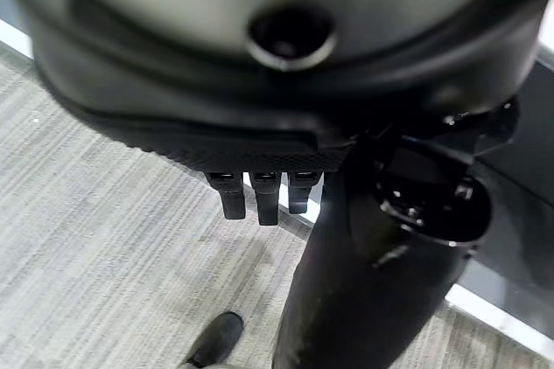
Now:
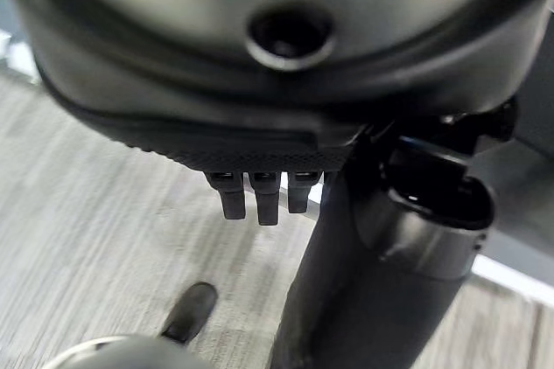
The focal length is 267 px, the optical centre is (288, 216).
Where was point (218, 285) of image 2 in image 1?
[245, 317]
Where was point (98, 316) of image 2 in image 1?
[129, 332]
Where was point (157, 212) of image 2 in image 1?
[199, 239]
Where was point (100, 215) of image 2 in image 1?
[149, 235]
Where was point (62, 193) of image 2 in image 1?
[121, 212]
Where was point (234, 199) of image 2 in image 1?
on the gripper
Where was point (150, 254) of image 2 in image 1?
[187, 277]
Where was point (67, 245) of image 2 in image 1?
[116, 259]
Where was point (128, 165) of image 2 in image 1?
[181, 195]
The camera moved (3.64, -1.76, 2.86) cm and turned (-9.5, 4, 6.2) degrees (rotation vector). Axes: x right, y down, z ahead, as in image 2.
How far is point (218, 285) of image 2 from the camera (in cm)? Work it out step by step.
Match in image 1: (245, 317)
Lens distortion: small
Without the rotation = (245, 317) rotated by (9.5, -4, -6.2) degrees = (237, 275)
Parallax in x = 237 − 218 = 19 px
Pixels from centre = 237 − 288 = -51 px
Depth = (focal length × move right − pixels from centre × move ahead) / parallax = (267 × 3.64 − (-51) × 2.86) / 19 = (971.88 − (-145.86)) / 19 = 1117.74 / 19 = 58.8 cm
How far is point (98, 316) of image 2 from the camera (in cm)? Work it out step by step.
Match in image 1: (129, 332)
Lens distortion: small
Without the rotation = (129, 332) rotated by (9.5, -4, -6.2) degrees = (125, 303)
Parallax in x = 125 − 98 = 27 px
Pixels from centre = 125 − 288 = -163 px
Depth = (focal length × move right − pixels from centre × move ahead) / parallax = (267 × 3.64 − (-163) × 2.86) / 27 = (971.88 − (-466.18)) / 27 = 1438.06 / 27 = 53.3 cm
